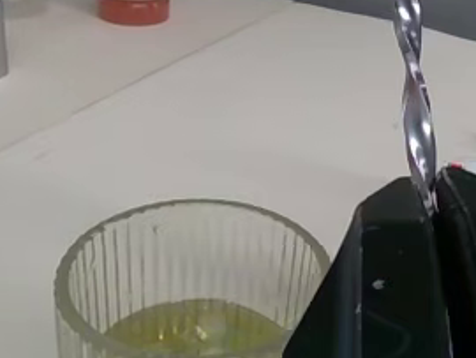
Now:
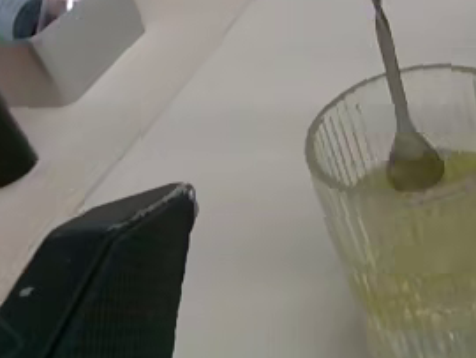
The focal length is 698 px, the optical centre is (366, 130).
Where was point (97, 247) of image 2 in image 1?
on the gripper
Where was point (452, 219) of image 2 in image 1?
out of view
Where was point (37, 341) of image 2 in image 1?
on the gripper
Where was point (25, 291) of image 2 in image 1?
on the gripper
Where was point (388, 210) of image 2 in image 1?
out of view
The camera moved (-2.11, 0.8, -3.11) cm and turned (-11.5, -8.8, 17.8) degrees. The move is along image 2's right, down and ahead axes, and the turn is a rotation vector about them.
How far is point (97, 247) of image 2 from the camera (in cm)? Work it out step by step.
Match in image 1: it moves with the camera, so can't triangulate
Estimated depth ~ 7.3 cm
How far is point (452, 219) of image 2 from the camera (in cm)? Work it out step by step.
Match in image 1: out of view, so can't triangulate
Estimated depth ~ 20.1 cm
